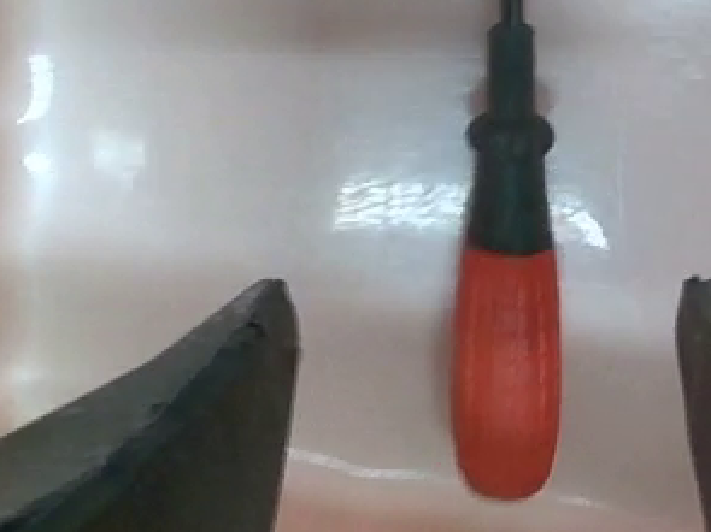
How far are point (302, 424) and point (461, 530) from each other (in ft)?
0.141

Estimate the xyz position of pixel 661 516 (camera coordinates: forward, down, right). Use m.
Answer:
(0.237, 0.058, 0.071)

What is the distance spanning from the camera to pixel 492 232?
200mm

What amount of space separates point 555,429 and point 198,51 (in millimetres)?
103

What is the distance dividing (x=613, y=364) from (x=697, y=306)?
94 millimetres

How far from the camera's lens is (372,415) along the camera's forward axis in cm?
23.6

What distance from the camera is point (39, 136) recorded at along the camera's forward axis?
0.213 m

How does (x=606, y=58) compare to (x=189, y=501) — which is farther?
(x=606, y=58)

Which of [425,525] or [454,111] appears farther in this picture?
[425,525]

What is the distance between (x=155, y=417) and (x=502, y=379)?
0.117 meters

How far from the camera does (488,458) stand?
211 mm

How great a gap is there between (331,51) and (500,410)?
0.077 metres

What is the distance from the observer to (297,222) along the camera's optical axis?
0.217 metres

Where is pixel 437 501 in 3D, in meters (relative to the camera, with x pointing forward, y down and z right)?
(0.241, 0.053, 0.020)

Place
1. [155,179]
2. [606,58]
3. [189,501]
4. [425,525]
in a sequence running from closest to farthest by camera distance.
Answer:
[189,501]
[606,58]
[155,179]
[425,525]

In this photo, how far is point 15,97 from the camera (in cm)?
20.6

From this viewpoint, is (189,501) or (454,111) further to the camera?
(454,111)

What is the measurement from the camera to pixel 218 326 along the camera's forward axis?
5.05 inches

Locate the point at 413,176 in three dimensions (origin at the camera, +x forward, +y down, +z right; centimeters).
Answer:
(21.0, -1.8, 1.2)

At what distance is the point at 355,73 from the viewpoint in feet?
0.661

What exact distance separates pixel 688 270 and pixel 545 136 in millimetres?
45

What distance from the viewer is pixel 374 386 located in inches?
9.15

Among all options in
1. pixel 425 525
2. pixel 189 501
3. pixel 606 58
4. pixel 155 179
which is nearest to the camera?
pixel 189 501
